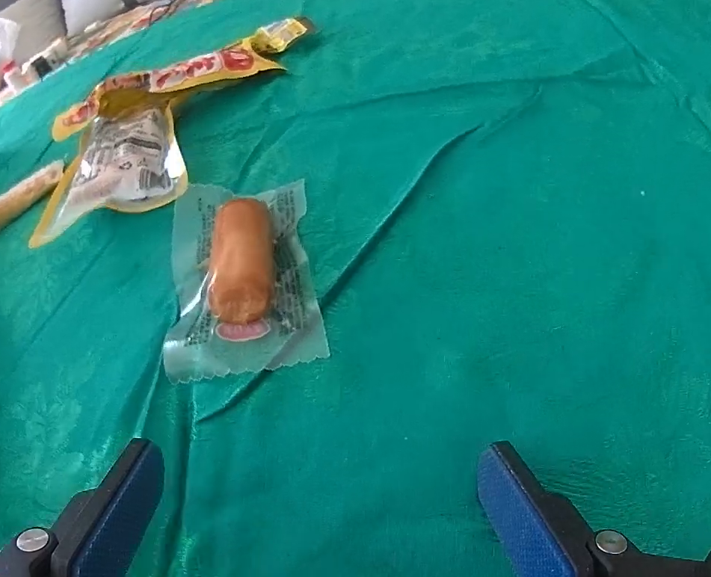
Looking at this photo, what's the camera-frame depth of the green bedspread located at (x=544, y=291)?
about 14.7 centimetres

